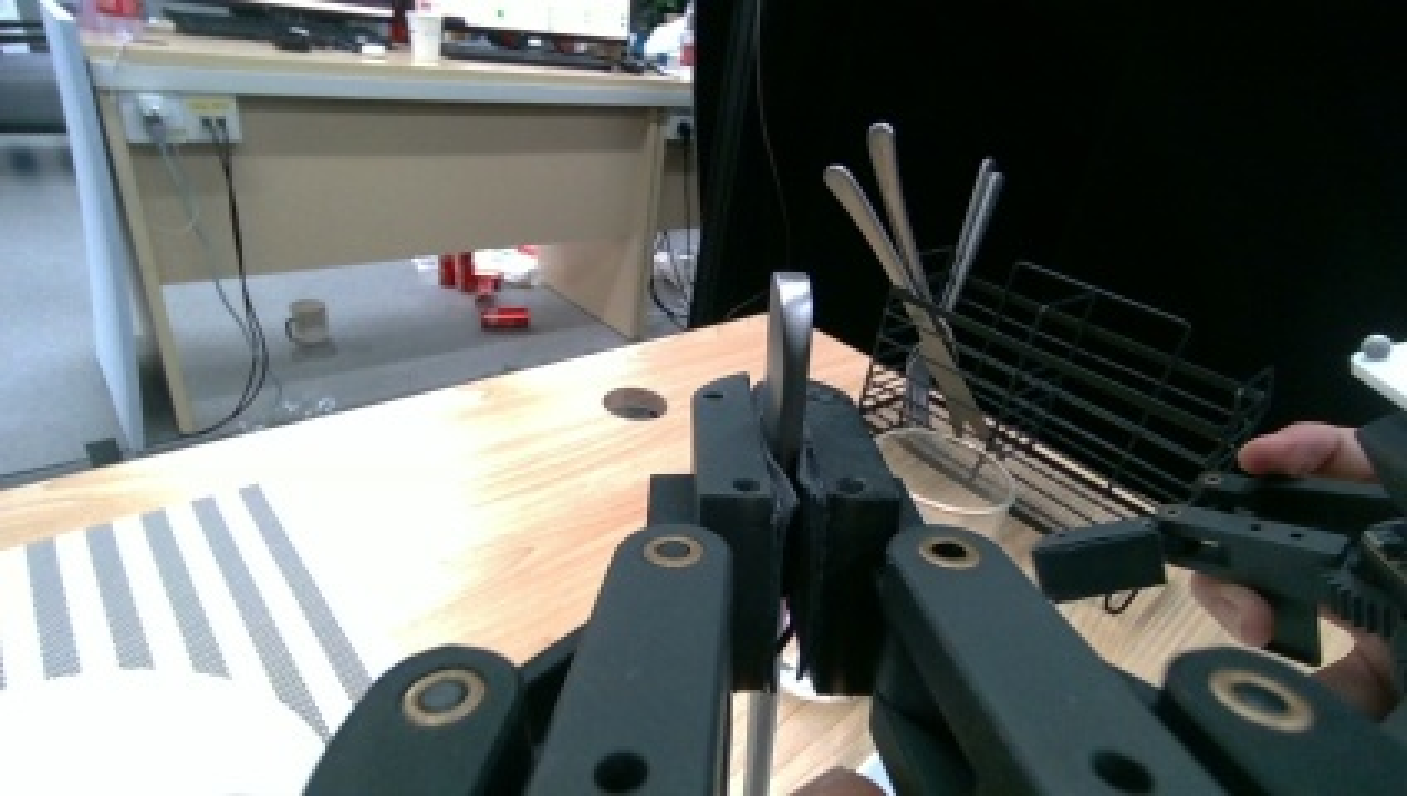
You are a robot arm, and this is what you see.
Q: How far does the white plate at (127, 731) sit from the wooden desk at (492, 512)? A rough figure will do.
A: 7 inches
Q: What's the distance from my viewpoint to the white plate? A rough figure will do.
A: 10 inches
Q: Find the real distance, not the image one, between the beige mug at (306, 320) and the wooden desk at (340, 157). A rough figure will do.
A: 24 inches
